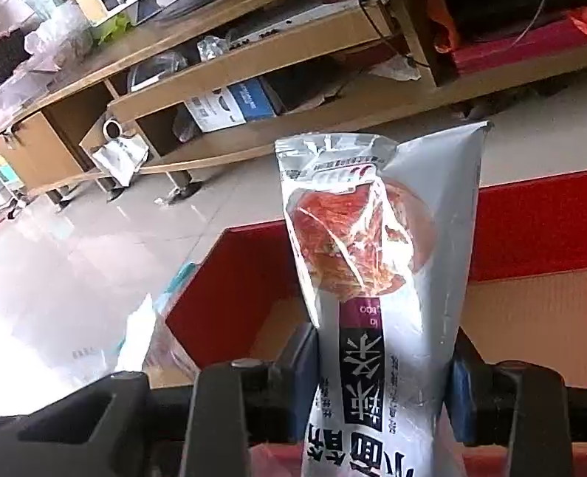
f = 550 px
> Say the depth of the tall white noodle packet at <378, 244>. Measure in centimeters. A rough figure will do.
about 13 centimeters
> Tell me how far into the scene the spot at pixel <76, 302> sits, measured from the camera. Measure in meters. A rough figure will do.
about 1.30 meters
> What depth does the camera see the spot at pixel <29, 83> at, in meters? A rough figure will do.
about 1.35 meters
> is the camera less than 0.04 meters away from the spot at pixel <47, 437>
nope
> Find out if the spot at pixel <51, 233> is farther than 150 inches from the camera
nope
